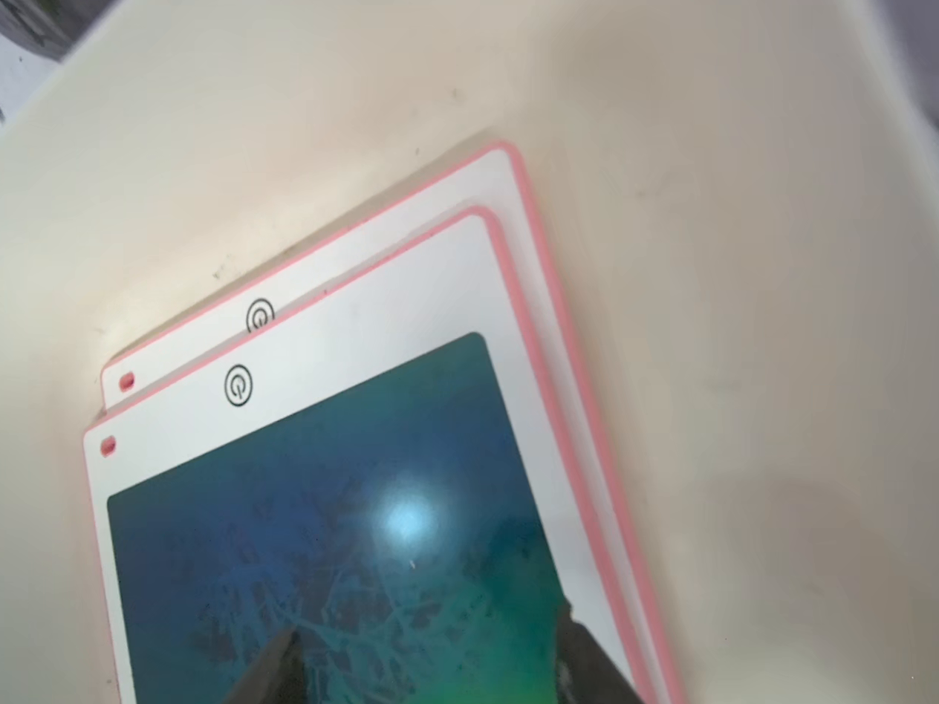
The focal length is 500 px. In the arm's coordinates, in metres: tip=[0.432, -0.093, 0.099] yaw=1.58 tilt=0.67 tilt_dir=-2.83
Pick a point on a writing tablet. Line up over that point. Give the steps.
Writing tablet: pixel (337, 514)
Going straight down, the gripper lands at: (471, 583)
Offset right in the image: about -0.043 m
Offset up in the image: about 0.018 m
Image right, in the arm's axes = (cos(yaw), sin(yaw)) = (cos(1.58), sin(1.58)) = (-0.009, 1.000)
Image up, in the arm's axes = (-sin(yaw), cos(yaw)) = (-1.000, -0.009)
Move = offset right * image right + offset up * image up = -0.043 * (-0.009, 1.000) + 0.018 * (-1.000, -0.009) = (-0.018, -0.043) m
Target = tip + move = (0.432, -0.093) + (-0.018, -0.043) = (0.414, -0.136) m
Length of the move = sqrt((-0.018)^2 + (-0.043)^2) = 0.047 m
Lined up already (within 0.02 m)? 0.047 >= 0.02, so no
